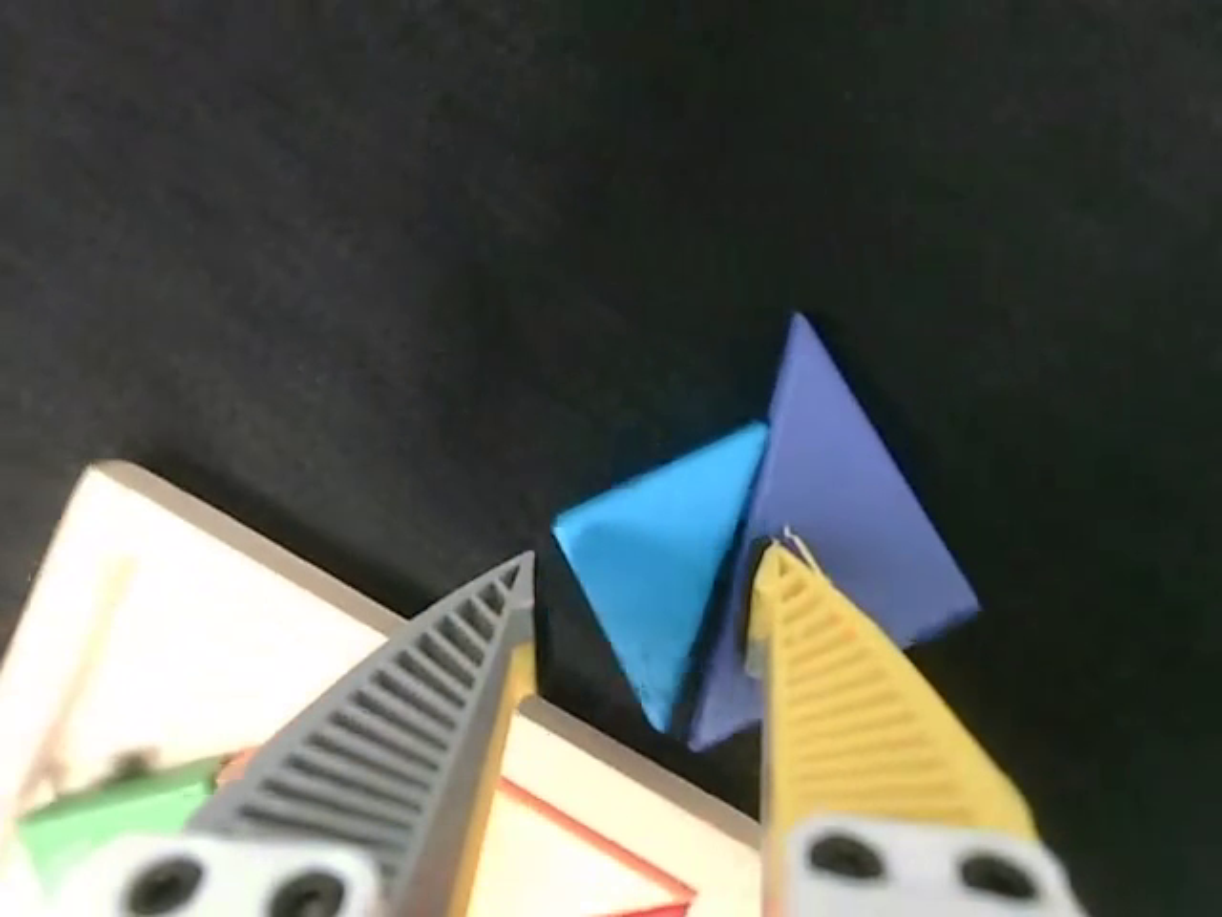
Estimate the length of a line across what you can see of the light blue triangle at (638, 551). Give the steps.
True size ≈ 2.4 cm
Edge pixels: (557, 522), (715, 578)
Size in pixels = √((715 − 557)² + (578 − 522)²) = 168 px
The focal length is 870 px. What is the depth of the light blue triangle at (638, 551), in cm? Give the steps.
Depth = focal length × true size ÷ size in pixels = 870 × 2.4 ÷ 168 = 12.4 cm
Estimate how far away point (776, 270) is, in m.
0.124
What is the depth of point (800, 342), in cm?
11.9
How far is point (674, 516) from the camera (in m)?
0.122
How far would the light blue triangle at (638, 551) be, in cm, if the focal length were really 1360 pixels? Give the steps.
Depth = focal length × true size ÷ size in pixels = 1360 × 2.4 ÷ 168 = 19.4 cm
